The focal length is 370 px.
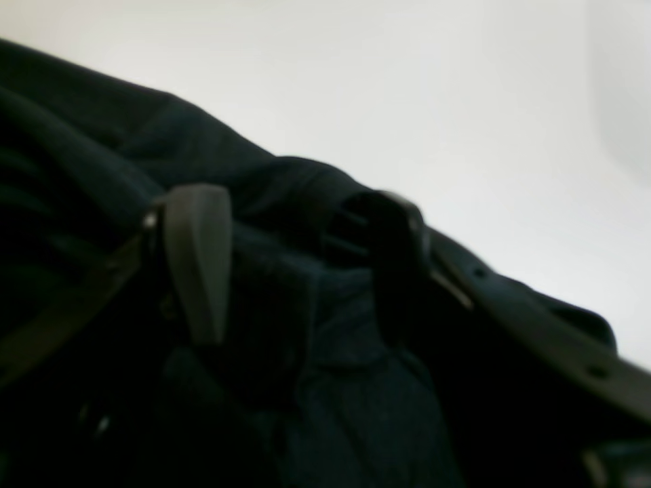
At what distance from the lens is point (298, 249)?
0.14m

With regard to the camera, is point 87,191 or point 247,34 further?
point 247,34

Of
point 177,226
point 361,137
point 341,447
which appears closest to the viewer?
point 177,226

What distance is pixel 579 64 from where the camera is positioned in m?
0.24

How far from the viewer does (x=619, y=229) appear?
202 millimetres

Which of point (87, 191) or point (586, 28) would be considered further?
point (586, 28)

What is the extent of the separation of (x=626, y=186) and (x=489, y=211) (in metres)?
0.09

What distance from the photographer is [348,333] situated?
137 millimetres

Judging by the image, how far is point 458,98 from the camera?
0.21 metres

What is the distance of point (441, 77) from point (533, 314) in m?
0.18

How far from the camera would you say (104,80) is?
14.9 centimetres

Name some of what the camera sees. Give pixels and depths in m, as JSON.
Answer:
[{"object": "t-shirt", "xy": [32, 169], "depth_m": 0.126}]

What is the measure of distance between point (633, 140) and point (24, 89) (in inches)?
12.31

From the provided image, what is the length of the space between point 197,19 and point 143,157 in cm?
10.4

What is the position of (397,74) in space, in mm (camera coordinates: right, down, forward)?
(39, -95, 211)

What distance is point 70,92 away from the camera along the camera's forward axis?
146mm

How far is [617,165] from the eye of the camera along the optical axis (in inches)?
8.58

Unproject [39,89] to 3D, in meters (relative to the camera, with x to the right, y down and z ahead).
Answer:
(-0.118, -0.064, 0.144)
